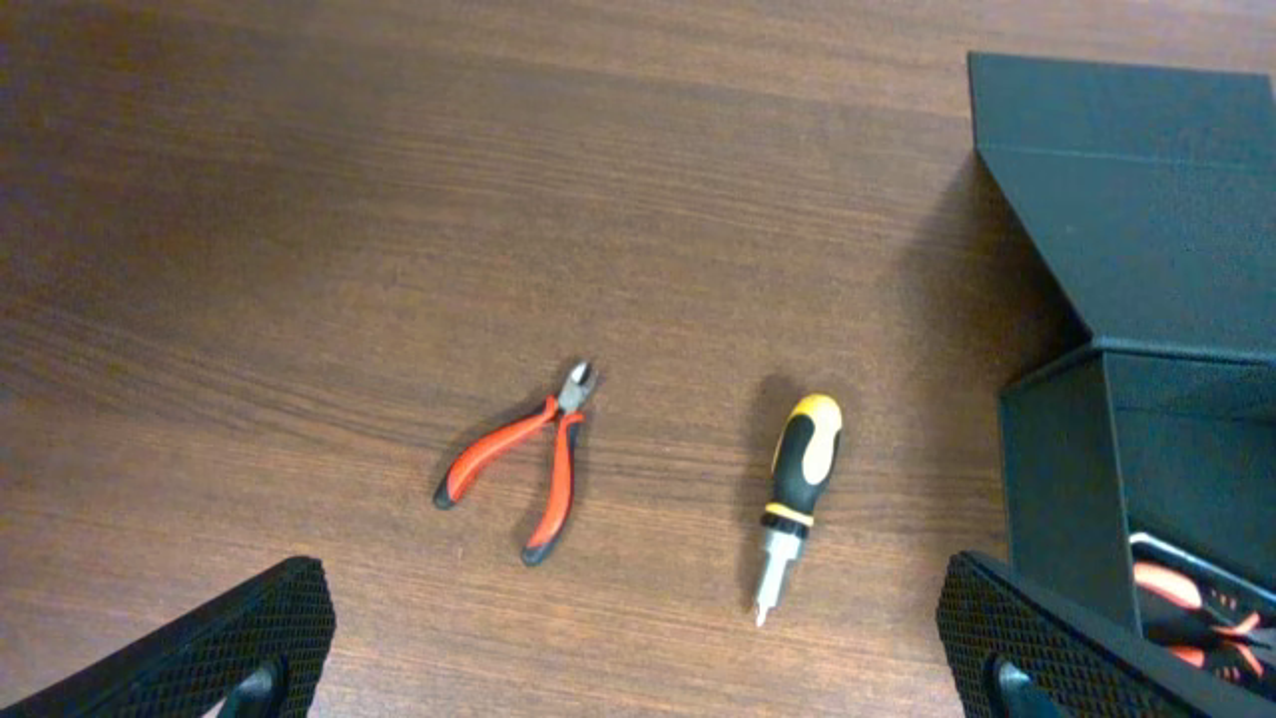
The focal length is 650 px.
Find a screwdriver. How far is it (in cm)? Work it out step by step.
Location: (812, 427)
Edge pixels: (755, 605), (825, 395)
Apparent span = sqrt((825 - 755)^2 + (605 - 395)^2) = 221 px
Physical span: about 11.2 cm
Distance = focal length * physical span / apparent span = 650 * 11.2 / 221 = 32.9 cm
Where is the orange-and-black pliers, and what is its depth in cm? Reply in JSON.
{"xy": [561, 407], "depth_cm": 35.2}
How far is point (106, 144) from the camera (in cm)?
41.2
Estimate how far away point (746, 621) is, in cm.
32.8
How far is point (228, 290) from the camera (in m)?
0.38
